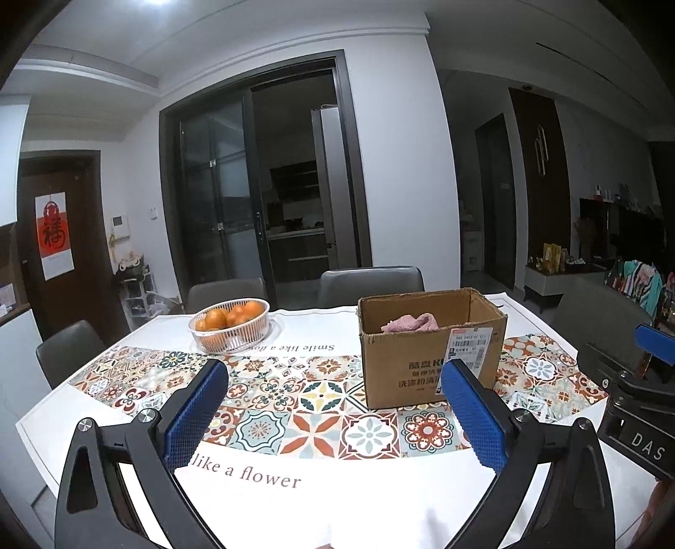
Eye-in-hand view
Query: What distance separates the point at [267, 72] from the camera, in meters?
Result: 1.304 m
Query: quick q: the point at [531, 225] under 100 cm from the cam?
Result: no
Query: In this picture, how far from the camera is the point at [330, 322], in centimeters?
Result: 77.1 cm
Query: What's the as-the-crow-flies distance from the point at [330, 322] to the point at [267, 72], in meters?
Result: 1.751 m
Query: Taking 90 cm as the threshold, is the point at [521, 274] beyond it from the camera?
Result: yes
